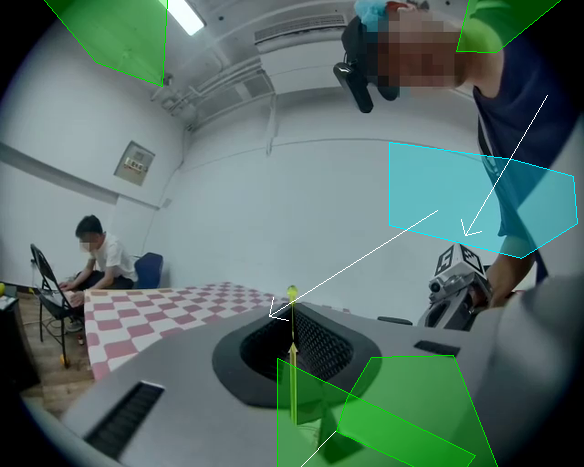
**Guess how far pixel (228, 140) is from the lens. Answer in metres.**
roughly 1.53 m

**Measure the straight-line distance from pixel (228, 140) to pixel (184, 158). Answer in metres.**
roughly 1.08 m

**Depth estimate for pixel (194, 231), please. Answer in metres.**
roughly 1.39 m

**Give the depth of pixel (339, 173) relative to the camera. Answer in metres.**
roughly 1.02 m

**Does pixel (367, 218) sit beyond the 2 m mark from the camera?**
no

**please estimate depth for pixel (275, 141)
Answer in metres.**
roughly 1.28 m

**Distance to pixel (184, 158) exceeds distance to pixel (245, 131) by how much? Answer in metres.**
roughly 0.40 m

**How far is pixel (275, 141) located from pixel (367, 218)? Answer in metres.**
roughly 1.18 m

